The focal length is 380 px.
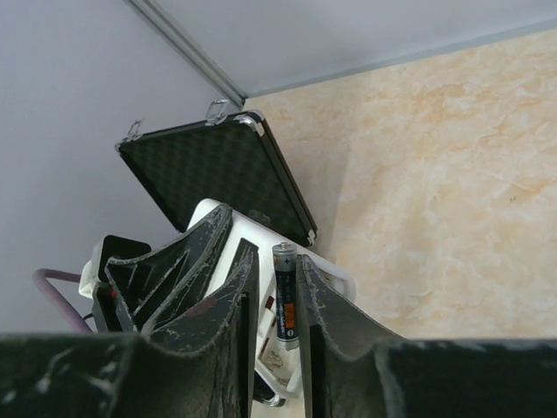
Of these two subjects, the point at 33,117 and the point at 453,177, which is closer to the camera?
the point at 453,177

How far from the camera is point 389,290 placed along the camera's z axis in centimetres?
48.0

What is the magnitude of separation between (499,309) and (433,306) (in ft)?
0.23

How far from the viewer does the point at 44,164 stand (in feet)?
1.96

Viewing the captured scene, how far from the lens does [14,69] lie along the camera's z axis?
1.858 ft

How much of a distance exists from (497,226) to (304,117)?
0.41 meters

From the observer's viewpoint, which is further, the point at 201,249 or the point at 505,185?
the point at 505,185

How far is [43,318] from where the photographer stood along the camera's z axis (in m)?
0.59

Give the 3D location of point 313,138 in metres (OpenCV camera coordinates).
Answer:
(0.065, -0.128, 0.688)

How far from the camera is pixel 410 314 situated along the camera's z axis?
452mm

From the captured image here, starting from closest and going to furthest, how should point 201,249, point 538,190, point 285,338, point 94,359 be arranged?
point 94,359, point 285,338, point 201,249, point 538,190

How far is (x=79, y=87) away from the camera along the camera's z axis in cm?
63.9

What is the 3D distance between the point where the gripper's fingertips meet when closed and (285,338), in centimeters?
2.9

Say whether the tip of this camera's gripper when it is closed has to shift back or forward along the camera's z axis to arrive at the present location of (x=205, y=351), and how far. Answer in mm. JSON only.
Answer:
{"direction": "back", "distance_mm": 89}

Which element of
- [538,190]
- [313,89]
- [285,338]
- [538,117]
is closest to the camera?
[285,338]

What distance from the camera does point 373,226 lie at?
1.753ft

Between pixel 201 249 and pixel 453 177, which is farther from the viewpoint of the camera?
pixel 453 177

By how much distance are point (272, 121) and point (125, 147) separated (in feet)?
1.00

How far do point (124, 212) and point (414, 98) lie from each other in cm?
54.4

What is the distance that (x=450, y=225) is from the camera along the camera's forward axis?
1.548 feet

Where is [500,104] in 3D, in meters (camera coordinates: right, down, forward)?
(0.305, -0.144, 0.505)

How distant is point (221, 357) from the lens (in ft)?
0.24

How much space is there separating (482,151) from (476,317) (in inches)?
8.57

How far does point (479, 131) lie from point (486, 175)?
7.1 centimetres

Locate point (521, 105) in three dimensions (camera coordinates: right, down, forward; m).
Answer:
(0.322, -0.136, 0.486)

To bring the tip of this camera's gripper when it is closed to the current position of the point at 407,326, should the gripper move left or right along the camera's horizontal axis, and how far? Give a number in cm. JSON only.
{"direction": "right", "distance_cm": 15.6}

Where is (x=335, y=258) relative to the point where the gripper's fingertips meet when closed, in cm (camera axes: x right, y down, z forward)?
(8.4, 5.0, 40.0)
